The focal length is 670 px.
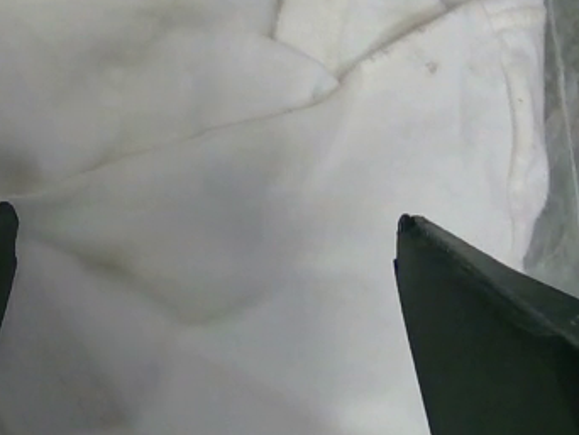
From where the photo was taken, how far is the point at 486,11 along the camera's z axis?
0.244 meters

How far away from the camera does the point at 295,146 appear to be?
19.8 cm

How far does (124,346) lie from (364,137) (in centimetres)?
9.8

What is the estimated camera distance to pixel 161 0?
6.89 inches

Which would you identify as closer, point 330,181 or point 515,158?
point 330,181

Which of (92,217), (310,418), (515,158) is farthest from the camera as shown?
(515,158)

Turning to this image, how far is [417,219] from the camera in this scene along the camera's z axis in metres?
0.144

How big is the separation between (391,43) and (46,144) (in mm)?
118

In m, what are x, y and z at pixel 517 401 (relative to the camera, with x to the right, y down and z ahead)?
(0.029, 0.024, 0.092)

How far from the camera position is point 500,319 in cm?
9.6

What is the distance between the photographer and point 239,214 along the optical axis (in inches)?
7.44

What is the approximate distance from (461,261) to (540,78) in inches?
7.23

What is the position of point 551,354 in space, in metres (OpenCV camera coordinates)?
(0.030, 0.016, 0.082)

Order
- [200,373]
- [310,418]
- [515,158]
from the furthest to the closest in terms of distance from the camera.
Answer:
[515,158], [310,418], [200,373]

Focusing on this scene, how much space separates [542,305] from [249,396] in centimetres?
11.5

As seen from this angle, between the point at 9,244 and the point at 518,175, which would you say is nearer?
the point at 9,244

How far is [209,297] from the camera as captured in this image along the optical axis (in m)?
0.186

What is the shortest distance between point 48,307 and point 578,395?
4.88 inches

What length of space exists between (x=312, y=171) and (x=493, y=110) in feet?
0.289

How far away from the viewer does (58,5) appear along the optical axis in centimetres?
16.0

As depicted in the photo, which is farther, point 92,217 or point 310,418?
point 310,418

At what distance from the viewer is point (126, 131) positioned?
0.173 m

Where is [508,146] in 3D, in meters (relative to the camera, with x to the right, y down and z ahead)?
(0.083, -0.027, 0.259)
